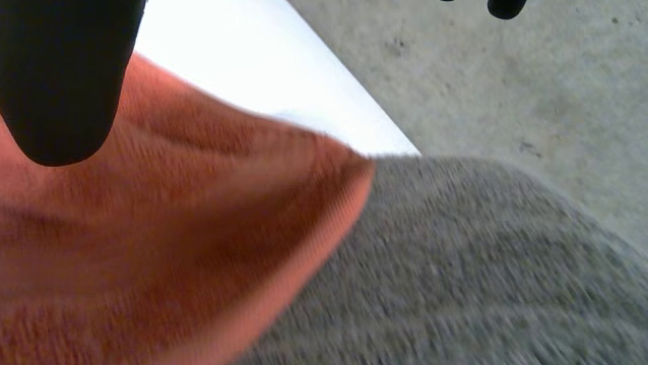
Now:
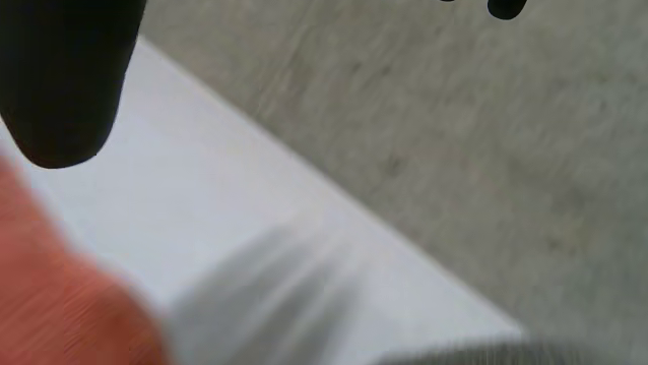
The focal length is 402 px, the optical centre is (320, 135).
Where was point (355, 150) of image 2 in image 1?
[364, 26]
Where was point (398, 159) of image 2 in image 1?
[404, 41]
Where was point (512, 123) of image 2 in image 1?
[522, 23]
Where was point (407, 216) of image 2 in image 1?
[399, 97]
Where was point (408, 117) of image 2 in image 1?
[423, 0]
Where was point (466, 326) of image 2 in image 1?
hidden
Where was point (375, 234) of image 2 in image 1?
[365, 104]
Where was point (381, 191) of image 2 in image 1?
[380, 70]
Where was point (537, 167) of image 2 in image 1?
[533, 70]
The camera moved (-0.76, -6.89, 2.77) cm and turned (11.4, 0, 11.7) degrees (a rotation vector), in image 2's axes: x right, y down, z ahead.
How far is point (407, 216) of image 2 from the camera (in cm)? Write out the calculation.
Same point in image 1: (399, 97)
Lens distortion: small
Corrected for the turn = (399, 97) rotated by (-11.4, 0, -11.7) degrees = (398, 161)
Shift in y = 161 - 216 = -55 px
Pixels from centre = 161 - 135 = 26 px
Depth = (focal length · move down - pixels from centre · move ahead) / shift = (402 · (-6.89) - 26 · 2.77) / (-55) = (-2769.78 - 72.02) / (-55) = -2841.8 / (-55) = 51.7 cm
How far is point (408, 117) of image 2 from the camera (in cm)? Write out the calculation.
Same point in image 1: (423, 0)
Lens distortion: small
Corrected for the turn = (423, 0) rotated by (-11.4, 0, -11.7) degrees = (398, 67)
Shift in y = 67 - 117 = -50 px
Pixels from centre = 67 - 135 = -68 px
Depth = (focal length · move down - pixels from centre · move ahead) / shift = (402 · (-6.89) - (-68) · 2.77) / (-50) = (-2769.78 - (-188.36)) / (-50) = -2581.42 / (-50) = 51.6 cm
